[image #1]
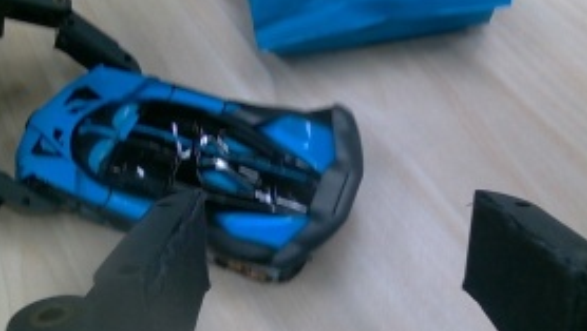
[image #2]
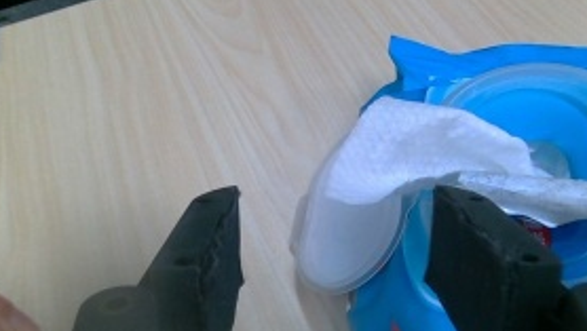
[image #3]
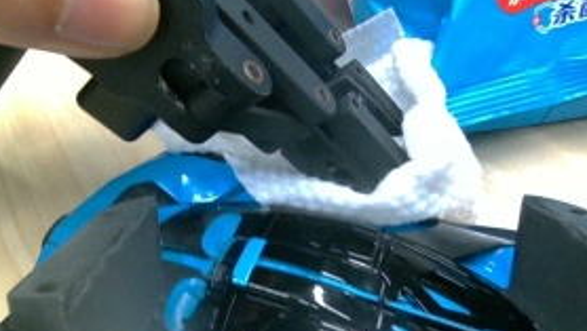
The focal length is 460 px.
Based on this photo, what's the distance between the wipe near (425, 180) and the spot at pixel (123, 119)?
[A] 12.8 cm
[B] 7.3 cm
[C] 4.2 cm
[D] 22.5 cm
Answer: B
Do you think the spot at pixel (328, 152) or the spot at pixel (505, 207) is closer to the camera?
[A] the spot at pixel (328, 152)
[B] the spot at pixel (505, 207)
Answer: A
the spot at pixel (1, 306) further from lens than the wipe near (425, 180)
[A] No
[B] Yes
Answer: B
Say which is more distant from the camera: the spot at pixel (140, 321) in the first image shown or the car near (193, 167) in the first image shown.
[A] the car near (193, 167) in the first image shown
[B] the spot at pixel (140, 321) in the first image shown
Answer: A
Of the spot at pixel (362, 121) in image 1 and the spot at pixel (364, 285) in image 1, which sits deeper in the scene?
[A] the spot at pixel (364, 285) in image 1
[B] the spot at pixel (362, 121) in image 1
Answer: B
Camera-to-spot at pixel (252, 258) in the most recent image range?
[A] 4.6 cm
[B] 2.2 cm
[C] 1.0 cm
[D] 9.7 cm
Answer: D
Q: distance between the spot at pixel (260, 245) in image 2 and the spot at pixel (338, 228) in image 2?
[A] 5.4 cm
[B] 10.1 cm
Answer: A
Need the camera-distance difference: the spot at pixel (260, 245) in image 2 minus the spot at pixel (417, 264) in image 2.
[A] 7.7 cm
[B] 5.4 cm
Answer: A
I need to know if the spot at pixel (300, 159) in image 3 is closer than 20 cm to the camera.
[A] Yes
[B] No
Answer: A
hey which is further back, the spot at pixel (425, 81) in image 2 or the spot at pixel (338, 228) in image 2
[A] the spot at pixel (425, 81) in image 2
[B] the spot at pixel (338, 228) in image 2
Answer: A
